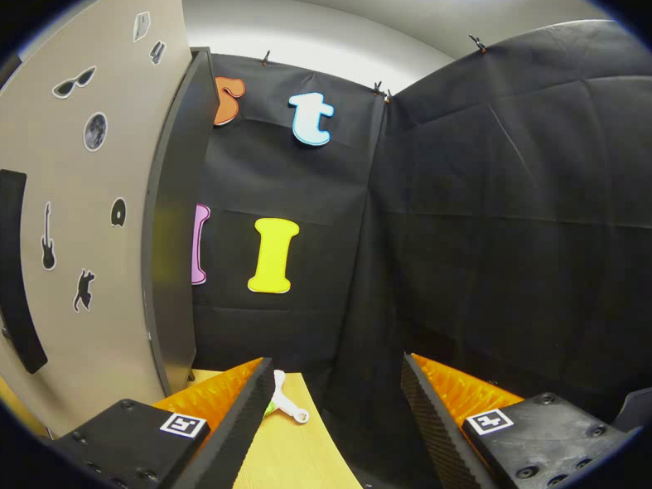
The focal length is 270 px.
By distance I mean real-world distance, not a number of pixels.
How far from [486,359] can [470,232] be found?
0.396 m

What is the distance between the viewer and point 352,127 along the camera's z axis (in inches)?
45.32

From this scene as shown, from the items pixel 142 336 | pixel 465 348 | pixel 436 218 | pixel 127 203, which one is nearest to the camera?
pixel 127 203

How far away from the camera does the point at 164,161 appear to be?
38.7cm

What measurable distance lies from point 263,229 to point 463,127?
0.850 metres

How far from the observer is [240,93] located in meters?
0.910

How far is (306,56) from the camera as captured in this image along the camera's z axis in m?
1.086

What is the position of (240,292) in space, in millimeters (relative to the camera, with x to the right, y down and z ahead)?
(-345, 222, 1022)

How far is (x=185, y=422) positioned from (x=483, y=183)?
0.795 m

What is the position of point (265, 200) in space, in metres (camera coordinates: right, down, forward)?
(-0.241, -0.195, 1.024)

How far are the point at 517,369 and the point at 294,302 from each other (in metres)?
0.906

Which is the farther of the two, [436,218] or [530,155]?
[436,218]

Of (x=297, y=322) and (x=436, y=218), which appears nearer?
(x=436, y=218)

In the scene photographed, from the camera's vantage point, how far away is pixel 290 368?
1.157 meters

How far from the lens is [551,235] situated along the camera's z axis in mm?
437

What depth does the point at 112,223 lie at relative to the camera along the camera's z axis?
0.882 feet

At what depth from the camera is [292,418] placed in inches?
23.37

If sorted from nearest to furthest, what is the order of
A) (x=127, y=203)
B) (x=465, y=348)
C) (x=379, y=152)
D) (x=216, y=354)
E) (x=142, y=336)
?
(x=127, y=203)
(x=142, y=336)
(x=465, y=348)
(x=216, y=354)
(x=379, y=152)

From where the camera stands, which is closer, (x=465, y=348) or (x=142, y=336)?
(x=142, y=336)

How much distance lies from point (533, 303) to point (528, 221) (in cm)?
21.8

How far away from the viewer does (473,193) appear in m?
0.665

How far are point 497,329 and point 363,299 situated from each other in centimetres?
67.1

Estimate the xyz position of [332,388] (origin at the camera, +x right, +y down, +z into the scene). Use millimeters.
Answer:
(29, 880, 1247)
